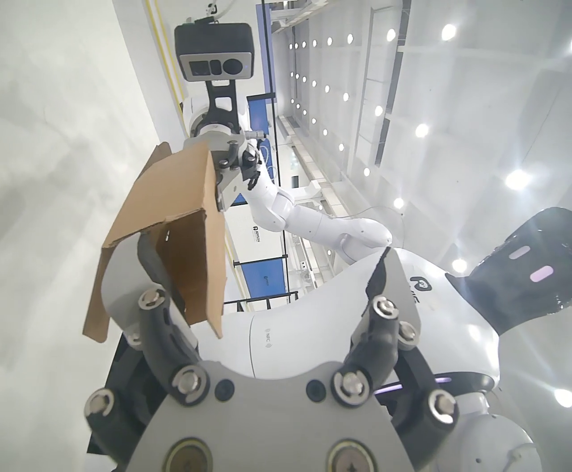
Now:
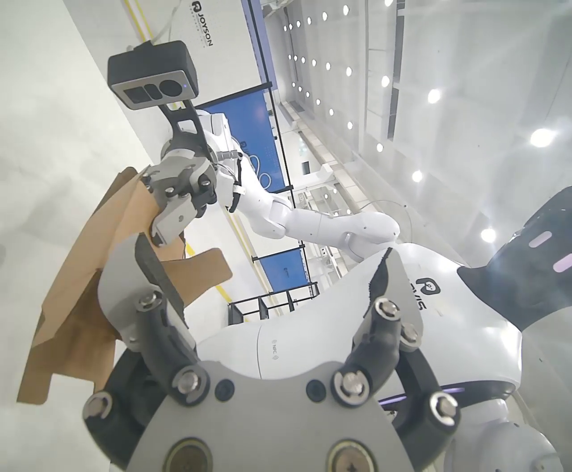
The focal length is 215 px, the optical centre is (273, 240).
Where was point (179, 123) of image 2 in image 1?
[217, 99]
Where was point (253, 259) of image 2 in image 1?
[234, 264]
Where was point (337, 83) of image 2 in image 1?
[333, 106]
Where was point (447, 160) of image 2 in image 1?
[427, 191]
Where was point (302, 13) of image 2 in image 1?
[309, 35]
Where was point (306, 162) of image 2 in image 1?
[296, 177]
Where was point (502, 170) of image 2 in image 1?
[476, 205]
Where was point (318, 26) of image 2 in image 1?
[322, 50]
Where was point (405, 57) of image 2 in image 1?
[399, 91]
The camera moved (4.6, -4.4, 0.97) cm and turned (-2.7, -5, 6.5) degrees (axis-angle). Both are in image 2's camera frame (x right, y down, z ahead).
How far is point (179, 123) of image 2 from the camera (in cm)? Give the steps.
Same point in image 1: (217, 99)
Lens distortion: small
Corrected for the turn = (217, 99) rotated by (2.7, 5, -6.5) degrees = (219, 94)
Disparity in x = 219 - 179 = 40 px
Pixels from centre = 219 - 273 = -54 px
Depth = (focal length * move right - pixels from centre * move ahead) / disparity = (215 * 4.6 - (-54) * 0.97) / 40 = (989 - (-52.38)) / 40 = 1041.38 / 40 = 26.0 cm
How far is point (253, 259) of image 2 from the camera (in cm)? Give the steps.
Same point in image 1: (234, 264)
Lens distortion: small
Corrected for the turn = (234, 264) rotated by (2.7, 5, -6.5) degrees = (256, 257)
Disparity in x = 256 - 253 = 3 px, too small to triangulate
Depth ~ 379.2 cm
